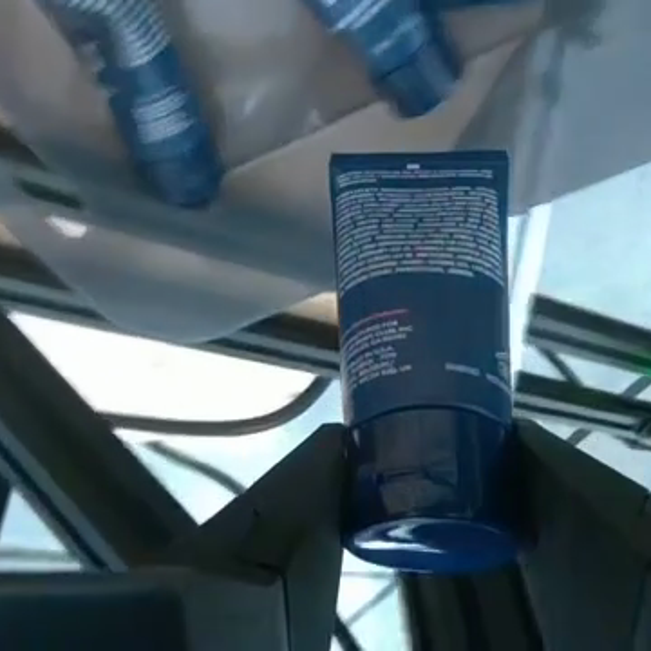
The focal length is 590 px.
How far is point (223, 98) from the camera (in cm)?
20.7
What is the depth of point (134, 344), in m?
0.284
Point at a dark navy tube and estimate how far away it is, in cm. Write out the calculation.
Pixel: (420, 310)
Opposite edges: (419, 152), (430, 571)
Size in the image = sqrt((430 - 419)^2 + (571 - 152)^2) = 419 px
True size ≈ 7.6 cm
Depth = focal length * true size / size in the image = 590 * 7.6 / 419 = 10.7 cm
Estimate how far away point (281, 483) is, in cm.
7.7
